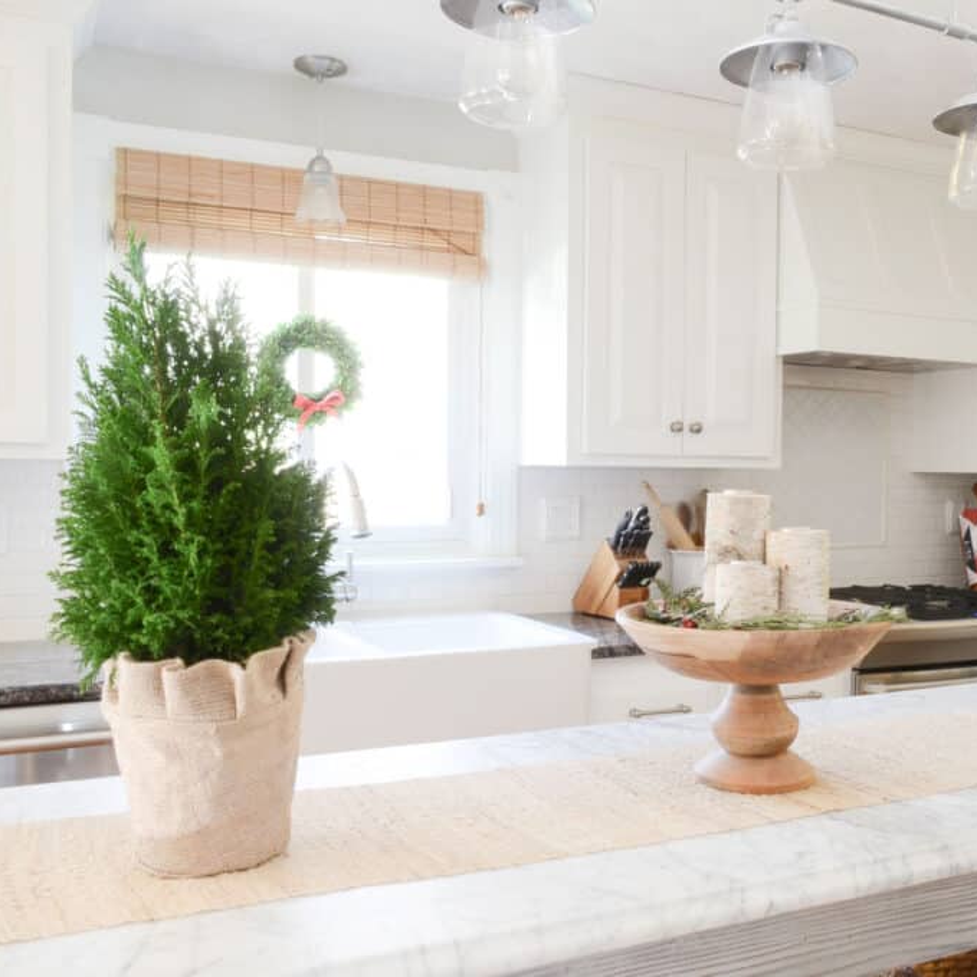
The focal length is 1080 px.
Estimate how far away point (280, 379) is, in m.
2.814
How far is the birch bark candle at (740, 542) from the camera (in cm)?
128.8
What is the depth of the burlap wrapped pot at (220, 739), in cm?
91.3
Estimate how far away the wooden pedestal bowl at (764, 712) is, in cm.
119.3
